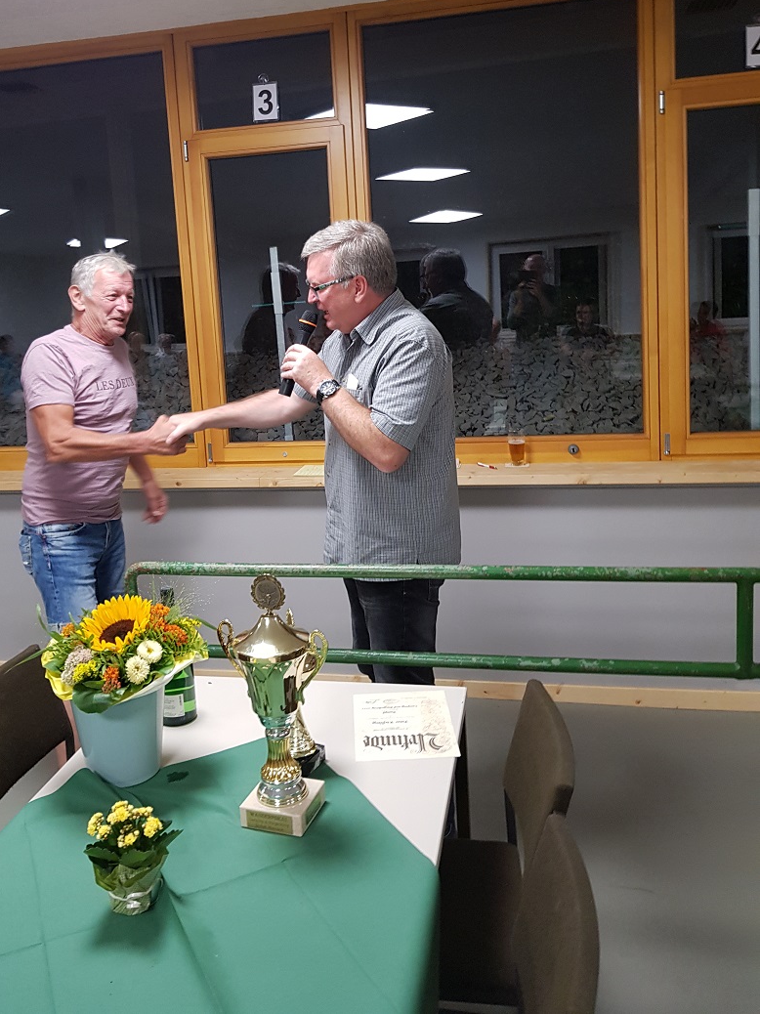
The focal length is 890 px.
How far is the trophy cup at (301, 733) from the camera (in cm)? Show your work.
Endpoints: (305, 630), (310, 775)
Actual size ≈ 28.7 cm
Apparent size = √((310 - 305)² + (775 - 630)²) = 145 px
Distance = focal length · actual size / apparent size = 890 · 28.7 / 145 = 176.2 cm
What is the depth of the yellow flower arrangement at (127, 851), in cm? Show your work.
Endpoints: (125, 800), (125, 915)
Actual size ≈ 18.0 cm
Apparent size = 915 - 800 = 115 px
Distance = focal length · actual size / apparent size = 890 · 18.0 / 115 = 139.3 cm
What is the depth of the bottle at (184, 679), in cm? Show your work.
Endpoints: (173, 588), (176, 726)
Actual size ≈ 31.2 cm
Apparent size = √((176 - 173)² + (726 - 588)²) = 138 px
Distance = focal length · actual size / apparent size = 890 · 31.2 / 138 = 201.2 cm
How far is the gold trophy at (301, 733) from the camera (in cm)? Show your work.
Endpoints: (304, 630), (310, 775)
Actual size ≈ 28.8 cm
Apparent size = √((310 - 304)² + (775 - 630)²) = 145 px
Distance = focal length · actual size / apparent size = 890 · 28.8 / 145 = 176.8 cm
